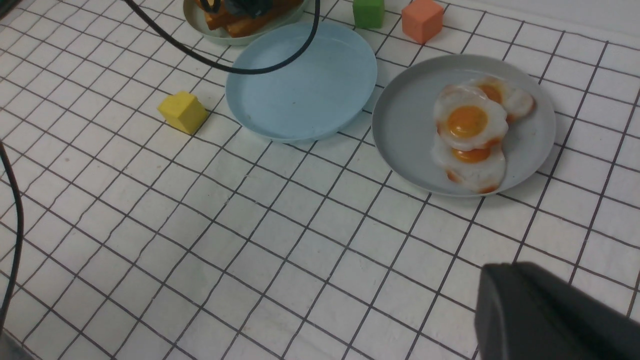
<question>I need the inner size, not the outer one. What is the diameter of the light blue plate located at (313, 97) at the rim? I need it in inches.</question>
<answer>6.6</answer>
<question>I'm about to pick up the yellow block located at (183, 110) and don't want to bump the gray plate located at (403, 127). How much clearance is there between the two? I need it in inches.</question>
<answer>8.2</answer>
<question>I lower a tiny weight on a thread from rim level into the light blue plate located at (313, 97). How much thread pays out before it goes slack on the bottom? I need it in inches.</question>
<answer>0.6</answer>
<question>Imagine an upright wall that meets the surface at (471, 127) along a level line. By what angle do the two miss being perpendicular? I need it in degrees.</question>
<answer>8</answer>
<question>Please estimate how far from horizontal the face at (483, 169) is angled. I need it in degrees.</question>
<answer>5</answer>
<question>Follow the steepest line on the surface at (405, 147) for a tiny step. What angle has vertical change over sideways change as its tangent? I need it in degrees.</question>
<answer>1</answer>
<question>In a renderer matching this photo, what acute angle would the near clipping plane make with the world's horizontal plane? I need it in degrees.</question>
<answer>32</answer>
